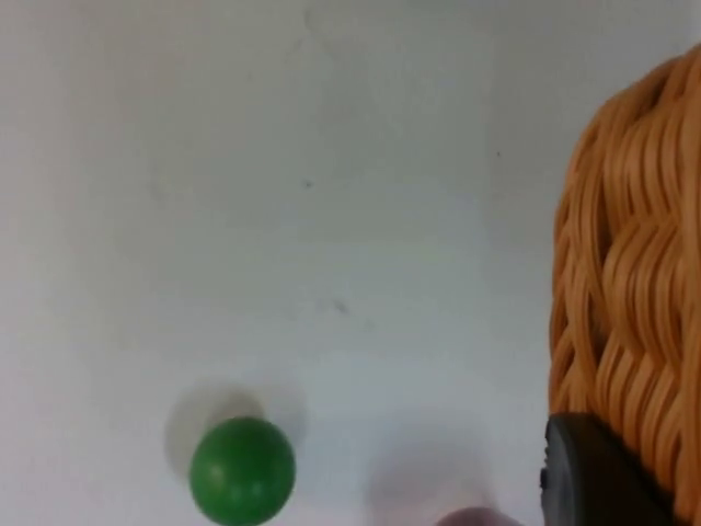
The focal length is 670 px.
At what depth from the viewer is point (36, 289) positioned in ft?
0.86

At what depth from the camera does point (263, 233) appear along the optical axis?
295 millimetres

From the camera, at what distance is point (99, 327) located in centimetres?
27.2

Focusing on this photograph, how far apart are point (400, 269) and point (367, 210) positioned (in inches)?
1.29

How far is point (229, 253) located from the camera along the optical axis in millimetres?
290

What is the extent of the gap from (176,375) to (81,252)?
6.4 centimetres

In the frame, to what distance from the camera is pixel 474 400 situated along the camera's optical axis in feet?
1.14

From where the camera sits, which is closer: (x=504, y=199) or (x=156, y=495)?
(x=156, y=495)

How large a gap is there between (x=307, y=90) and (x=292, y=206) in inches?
2.02

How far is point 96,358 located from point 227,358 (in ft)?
0.17

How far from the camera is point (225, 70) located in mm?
283

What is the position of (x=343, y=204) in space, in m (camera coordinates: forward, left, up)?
(0.308, 0.005, 0.033)

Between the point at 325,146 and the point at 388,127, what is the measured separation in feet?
0.11

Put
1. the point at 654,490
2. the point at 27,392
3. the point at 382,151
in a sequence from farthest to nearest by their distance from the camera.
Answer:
the point at 382,151
the point at 27,392
the point at 654,490

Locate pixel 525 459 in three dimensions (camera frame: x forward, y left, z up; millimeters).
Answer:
(363, -91, -99)

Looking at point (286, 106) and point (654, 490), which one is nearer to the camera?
point (654, 490)

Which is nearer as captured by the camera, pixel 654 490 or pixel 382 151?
pixel 654 490

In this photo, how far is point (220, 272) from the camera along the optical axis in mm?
289

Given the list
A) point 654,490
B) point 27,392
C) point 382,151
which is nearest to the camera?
point 654,490

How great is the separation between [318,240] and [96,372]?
108 mm

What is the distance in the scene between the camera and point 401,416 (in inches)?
13.01

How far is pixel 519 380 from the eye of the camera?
35.7 cm

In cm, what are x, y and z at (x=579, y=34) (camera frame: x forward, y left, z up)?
(34.9, -11.6, 12.4)
